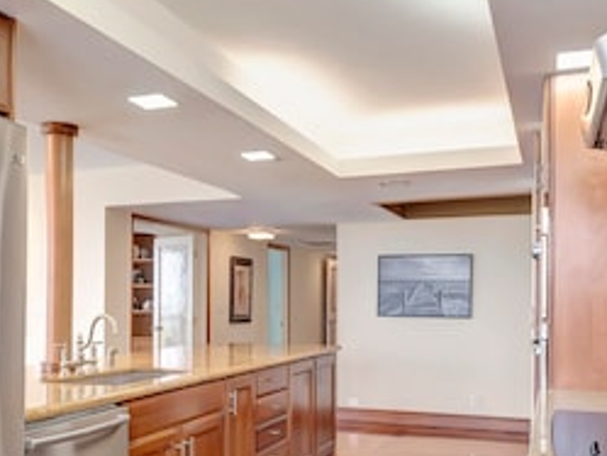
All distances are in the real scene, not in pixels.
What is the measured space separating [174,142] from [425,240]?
3963 mm

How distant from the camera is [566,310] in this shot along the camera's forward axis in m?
3.02

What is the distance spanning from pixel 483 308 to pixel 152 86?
4.91 metres

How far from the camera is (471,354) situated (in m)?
7.20

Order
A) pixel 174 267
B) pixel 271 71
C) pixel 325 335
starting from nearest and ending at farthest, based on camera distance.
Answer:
pixel 271 71 → pixel 174 267 → pixel 325 335

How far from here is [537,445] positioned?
196 cm

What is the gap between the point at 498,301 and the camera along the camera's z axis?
7.16m

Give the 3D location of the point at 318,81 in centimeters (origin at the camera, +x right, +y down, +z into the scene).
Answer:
(7, -77, 419)

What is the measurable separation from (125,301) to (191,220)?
1321mm

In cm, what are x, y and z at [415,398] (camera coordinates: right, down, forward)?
(111, 173, 733)

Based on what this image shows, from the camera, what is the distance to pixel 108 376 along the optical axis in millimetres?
3506

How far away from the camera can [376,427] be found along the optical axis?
7193 mm

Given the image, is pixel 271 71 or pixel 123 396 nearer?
pixel 123 396

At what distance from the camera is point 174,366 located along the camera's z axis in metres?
3.90

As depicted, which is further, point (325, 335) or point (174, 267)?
point (325, 335)

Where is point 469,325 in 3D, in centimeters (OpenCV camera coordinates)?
(160, 98, 724)

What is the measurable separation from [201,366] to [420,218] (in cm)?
428

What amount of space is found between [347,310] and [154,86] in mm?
4950

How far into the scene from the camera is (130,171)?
21.4 feet

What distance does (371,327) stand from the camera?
7.61 m

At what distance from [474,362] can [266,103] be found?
12.9ft

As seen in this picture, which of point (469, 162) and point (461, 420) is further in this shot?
point (461, 420)

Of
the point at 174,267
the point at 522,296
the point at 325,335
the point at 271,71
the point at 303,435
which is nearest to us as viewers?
the point at 271,71
